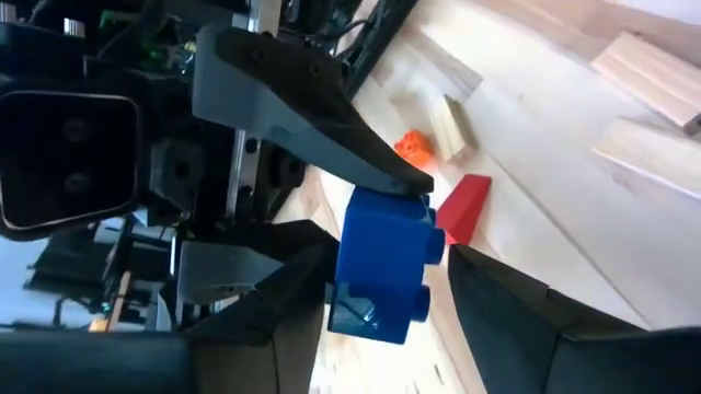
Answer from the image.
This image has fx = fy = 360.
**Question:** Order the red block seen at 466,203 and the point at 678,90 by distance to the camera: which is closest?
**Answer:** point at 678,90

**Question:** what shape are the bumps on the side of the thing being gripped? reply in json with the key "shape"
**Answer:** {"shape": "cylinder"}

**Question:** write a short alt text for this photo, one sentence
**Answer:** a black robotic gripper holds a blue toy brick above a light wooden surface with a few other small pieces scattered around.

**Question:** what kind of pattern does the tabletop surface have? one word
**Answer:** woodgrain

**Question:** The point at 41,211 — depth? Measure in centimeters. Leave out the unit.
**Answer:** 11.5

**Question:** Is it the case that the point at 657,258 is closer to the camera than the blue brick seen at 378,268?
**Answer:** No

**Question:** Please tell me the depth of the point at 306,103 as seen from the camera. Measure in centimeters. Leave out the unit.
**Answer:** 12.2

